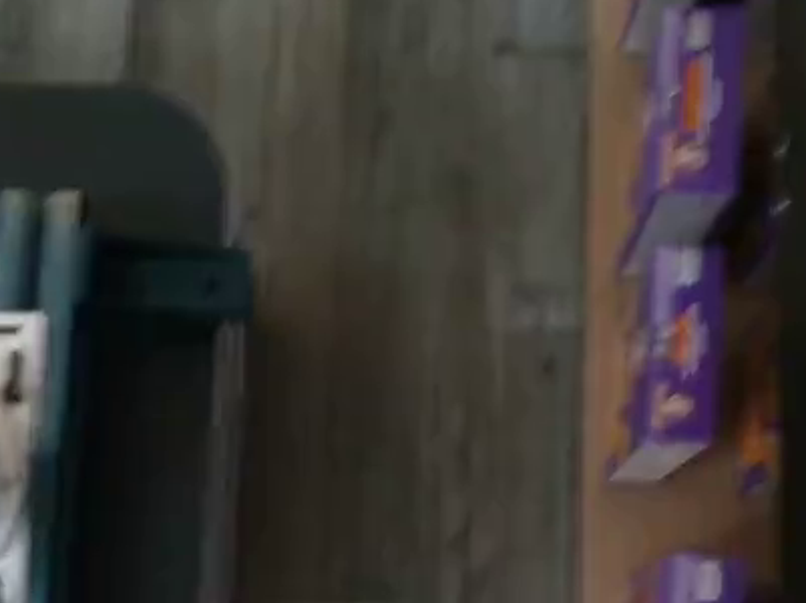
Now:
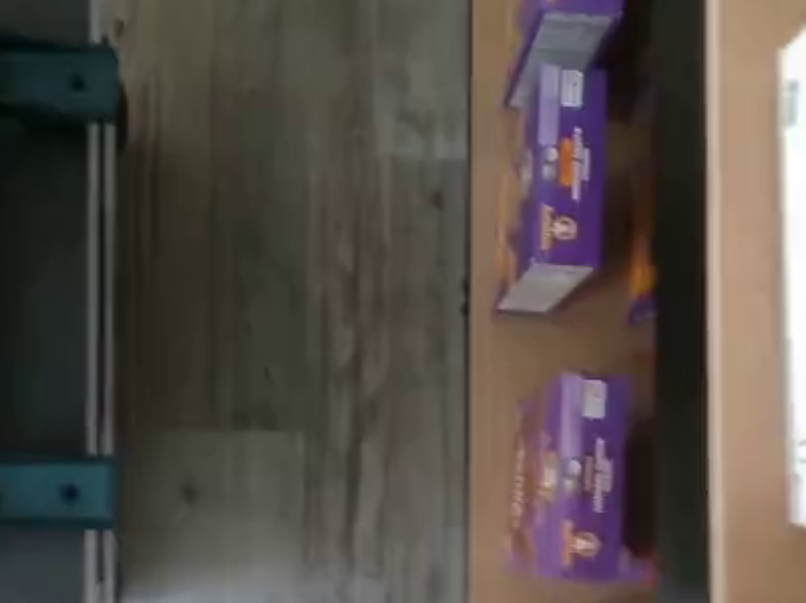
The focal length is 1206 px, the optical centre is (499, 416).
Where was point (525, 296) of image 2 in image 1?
[637, 468]
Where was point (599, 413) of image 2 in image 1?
[714, 595]
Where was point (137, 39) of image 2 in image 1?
[268, 222]
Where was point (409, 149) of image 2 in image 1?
[521, 323]
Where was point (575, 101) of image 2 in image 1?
[691, 278]
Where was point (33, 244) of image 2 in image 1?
[160, 433]
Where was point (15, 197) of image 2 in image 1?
[145, 388]
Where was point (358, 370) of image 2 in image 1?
[468, 542]
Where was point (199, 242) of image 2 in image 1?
[317, 415]
